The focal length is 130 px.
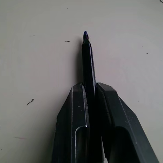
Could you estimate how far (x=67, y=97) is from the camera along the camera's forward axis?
76 mm

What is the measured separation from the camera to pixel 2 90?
10.4 centimetres

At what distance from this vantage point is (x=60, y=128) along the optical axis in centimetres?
6.0

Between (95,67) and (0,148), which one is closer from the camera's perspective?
(0,148)

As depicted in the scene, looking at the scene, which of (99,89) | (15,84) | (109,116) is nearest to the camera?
(109,116)

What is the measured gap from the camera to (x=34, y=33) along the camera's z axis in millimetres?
142

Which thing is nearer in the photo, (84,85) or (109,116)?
(109,116)

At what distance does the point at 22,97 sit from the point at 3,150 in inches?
1.48

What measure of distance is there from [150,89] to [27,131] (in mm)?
102

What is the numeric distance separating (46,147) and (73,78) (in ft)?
0.185

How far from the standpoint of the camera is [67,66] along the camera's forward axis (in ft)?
0.395

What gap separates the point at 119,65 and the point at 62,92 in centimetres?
5.9

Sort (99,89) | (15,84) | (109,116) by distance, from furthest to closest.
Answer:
(15,84)
(99,89)
(109,116)

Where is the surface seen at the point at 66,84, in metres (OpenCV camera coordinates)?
(-0.012, 0.003, 0.110)

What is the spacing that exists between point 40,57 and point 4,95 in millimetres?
47

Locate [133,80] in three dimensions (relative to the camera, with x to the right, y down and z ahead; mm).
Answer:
(45, -1, 120)

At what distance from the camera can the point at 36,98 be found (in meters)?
0.101

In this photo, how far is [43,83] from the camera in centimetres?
10.9

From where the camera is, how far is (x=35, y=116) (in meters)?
0.094

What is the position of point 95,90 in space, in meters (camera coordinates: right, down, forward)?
(0.009, 0.006, 0.092)

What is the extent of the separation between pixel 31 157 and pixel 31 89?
4.9 centimetres

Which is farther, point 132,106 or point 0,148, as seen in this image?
point 132,106

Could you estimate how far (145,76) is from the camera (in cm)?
12.3
